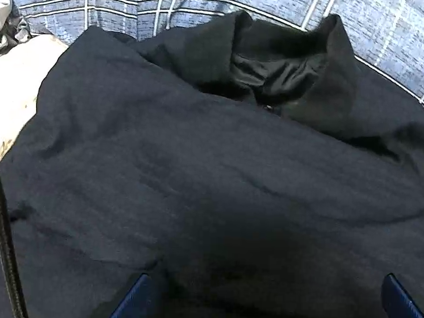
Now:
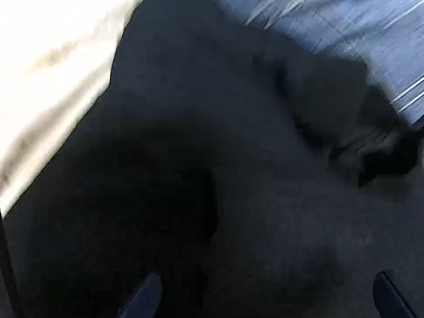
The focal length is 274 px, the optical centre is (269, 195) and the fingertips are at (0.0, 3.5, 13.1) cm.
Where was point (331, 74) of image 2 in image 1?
[202, 30]
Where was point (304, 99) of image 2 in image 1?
[189, 59]
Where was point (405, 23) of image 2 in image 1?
out of view
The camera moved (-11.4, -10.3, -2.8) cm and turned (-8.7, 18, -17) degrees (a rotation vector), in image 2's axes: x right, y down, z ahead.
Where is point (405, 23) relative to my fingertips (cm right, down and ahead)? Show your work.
In image 1: out of view, so can't triangulate
Estimated depth ≈ 19.1 cm
Right of the camera ≈ 12.5 cm
Down from the camera ≈ -15.7 cm
From the fingertips = (right, down, depth) − fingertips = (12.5, -15.7, 19.1) − (0.0, 3.5, 13.1) = (12.5, -19.2, 6.0) cm
Between the fingers? no
